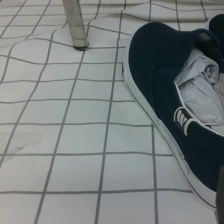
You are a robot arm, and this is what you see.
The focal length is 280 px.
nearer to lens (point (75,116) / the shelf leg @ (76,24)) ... point (75,116)
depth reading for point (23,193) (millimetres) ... 246
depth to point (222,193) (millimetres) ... 103
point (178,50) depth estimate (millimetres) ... 269
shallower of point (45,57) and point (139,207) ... point (139,207)
